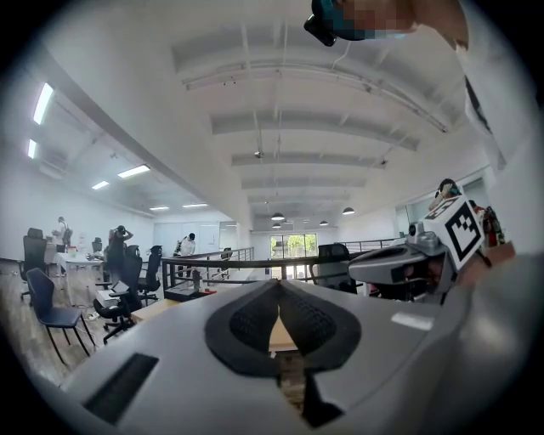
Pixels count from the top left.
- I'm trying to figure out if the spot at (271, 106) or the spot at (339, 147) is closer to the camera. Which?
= spot at (271, 106)
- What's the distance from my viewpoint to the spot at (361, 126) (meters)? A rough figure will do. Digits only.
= 2.4
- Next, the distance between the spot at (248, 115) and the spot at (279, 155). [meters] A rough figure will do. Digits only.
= 1.7
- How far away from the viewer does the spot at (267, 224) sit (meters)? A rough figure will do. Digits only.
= 7.0
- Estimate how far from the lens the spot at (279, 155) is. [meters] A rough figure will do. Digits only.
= 3.7
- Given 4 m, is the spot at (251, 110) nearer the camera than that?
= yes
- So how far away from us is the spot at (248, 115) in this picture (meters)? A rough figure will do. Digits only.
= 2.2
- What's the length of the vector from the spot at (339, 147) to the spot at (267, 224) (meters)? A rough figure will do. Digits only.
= 5.0
